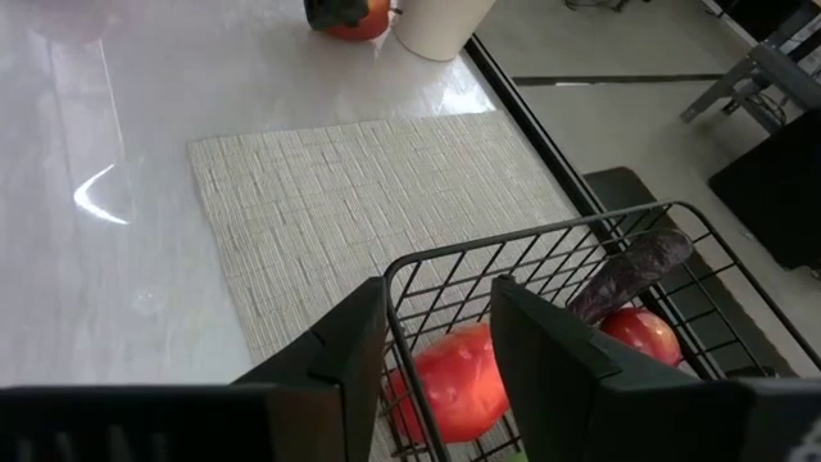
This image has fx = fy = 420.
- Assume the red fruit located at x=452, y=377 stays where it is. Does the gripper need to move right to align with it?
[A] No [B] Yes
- [B]
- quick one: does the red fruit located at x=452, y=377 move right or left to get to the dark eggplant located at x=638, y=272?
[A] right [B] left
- [A]
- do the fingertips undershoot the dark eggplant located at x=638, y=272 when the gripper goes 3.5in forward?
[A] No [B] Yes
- [B]
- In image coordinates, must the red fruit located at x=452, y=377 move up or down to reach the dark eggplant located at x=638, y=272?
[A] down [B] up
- [B]
